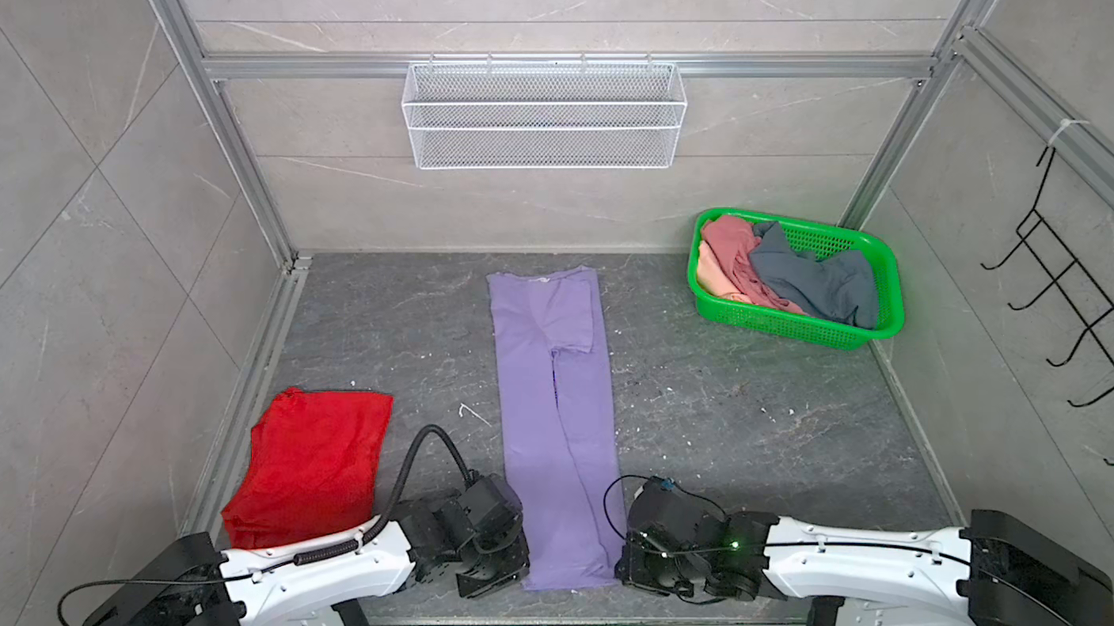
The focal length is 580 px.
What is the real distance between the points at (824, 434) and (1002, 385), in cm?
25.5
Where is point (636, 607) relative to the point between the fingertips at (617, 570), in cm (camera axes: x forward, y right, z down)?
-2.3, 2.3, 4.0
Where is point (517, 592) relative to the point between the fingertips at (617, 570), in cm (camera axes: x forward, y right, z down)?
-1.1, -14.3, 2.5
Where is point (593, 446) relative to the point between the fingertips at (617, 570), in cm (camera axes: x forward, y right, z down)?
12.1, -2.3, -14.7
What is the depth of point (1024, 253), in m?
0.793
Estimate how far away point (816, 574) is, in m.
0.546
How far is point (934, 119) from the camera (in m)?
0.988
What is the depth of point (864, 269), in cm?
109.0
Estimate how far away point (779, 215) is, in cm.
118.7
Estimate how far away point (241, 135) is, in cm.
102.7
